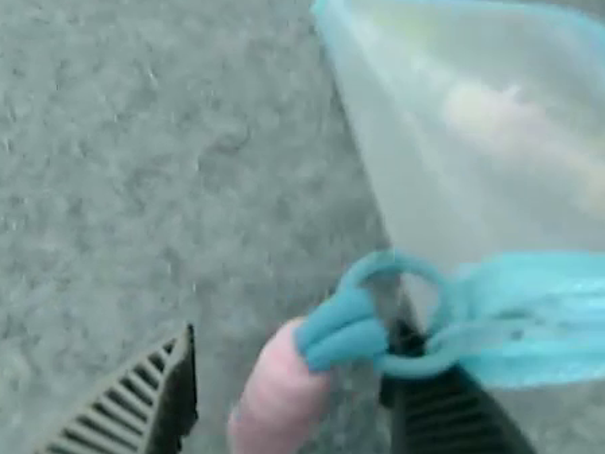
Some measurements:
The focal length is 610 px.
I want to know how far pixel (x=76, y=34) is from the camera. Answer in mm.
Maybe 297 millimeters.
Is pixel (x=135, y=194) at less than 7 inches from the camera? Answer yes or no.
No.
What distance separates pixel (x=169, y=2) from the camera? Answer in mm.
Estimated at 306 millimeters.
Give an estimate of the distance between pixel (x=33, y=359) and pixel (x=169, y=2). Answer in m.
Roughly 0.189 meters in a straight line.
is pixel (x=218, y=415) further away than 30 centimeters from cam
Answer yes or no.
No.
